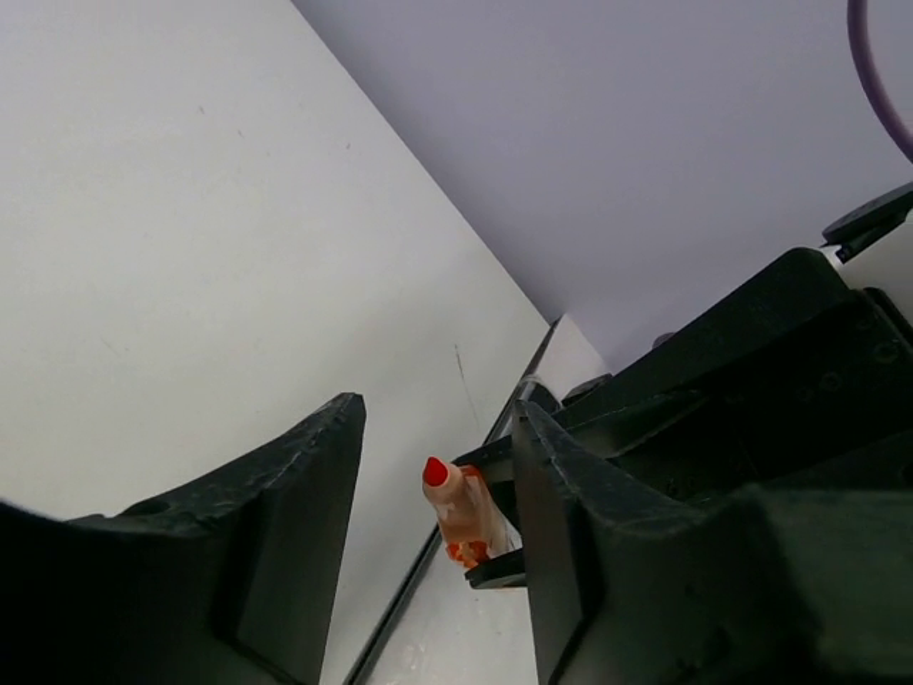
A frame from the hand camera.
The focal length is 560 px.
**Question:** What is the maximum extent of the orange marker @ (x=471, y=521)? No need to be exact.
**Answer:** 0.03 metres

